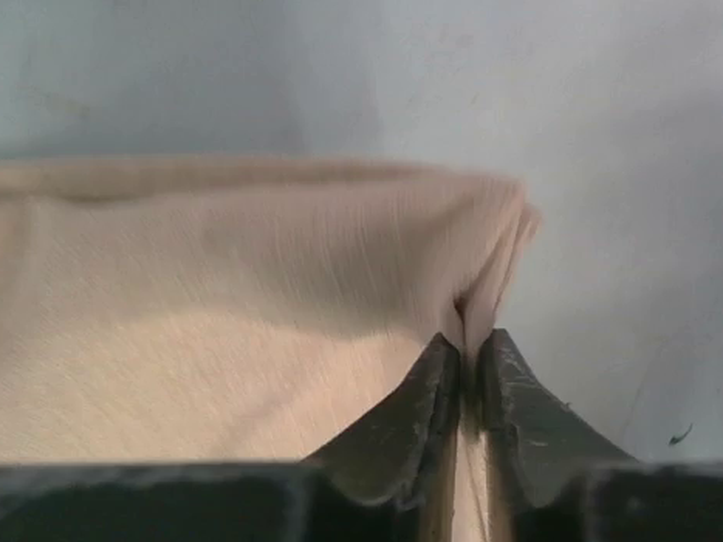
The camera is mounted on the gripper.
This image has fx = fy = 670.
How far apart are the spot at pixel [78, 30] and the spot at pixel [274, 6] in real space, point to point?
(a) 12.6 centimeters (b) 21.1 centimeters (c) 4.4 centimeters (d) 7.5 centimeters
c
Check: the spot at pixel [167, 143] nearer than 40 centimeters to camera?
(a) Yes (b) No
a
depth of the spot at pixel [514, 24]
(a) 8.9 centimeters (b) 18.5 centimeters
b
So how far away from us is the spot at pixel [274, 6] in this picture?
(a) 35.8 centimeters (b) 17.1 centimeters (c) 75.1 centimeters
b
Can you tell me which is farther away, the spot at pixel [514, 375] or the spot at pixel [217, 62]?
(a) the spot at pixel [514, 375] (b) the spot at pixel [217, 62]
b
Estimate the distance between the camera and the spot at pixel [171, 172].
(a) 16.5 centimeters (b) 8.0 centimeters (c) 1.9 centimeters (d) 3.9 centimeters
a
